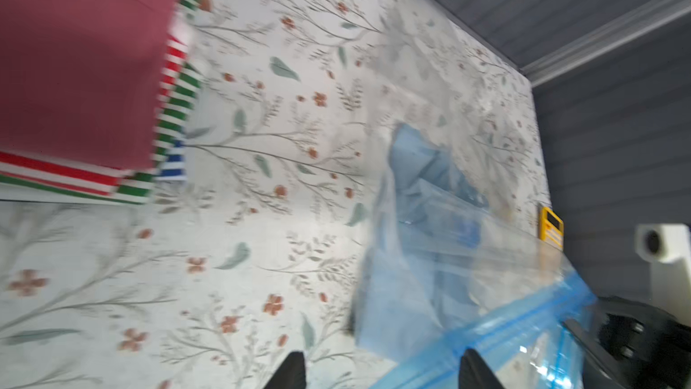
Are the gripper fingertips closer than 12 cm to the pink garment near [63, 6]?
No.
